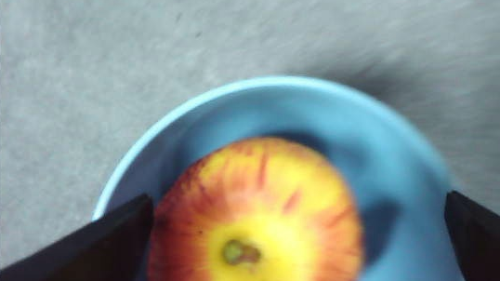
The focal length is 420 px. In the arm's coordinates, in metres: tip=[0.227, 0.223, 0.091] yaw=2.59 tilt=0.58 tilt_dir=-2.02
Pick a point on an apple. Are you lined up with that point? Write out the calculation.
Apple: at (256, 250)
Spot straight below the gripper: (302, 206)
Error right in the picture ≈ -0.014 m
Error up in the picture ≈ -0.013 m
Picture right, in the arm's axes = (cos(yaw), sin(yaw)) = (cos(2.59), sin(2.59)) = (-0.852, 0.524)
Picture up, in the arm's axes = (-sin(yaw), cos(yaw)) = (-0.524, -0.852)
Move = error right × picture right + error up × picture up = -0.014 × (-0.852, 0.524) + (-0.013) × (-0.524, -0.852) = (0.019, 0.004) m
Target = tip + move = (0.227, 0.223) + (0.019, 0.004) = (0.246, 0.227) m
Distance to move = √(0.019² + 0.004²) = 0.019 m
Lined up (within 0.02 m)? 0.019 < 0.02, so yes
